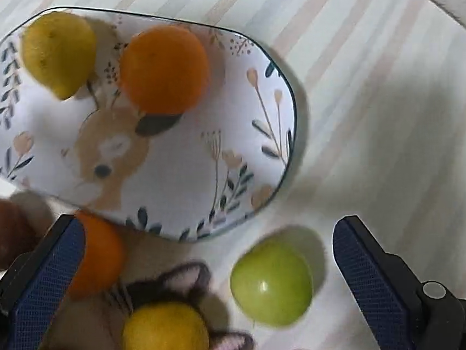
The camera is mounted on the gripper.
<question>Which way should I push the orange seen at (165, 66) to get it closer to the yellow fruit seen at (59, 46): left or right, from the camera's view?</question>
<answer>left</answer>
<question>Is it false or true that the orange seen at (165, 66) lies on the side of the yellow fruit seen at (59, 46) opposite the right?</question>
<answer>false</answer>
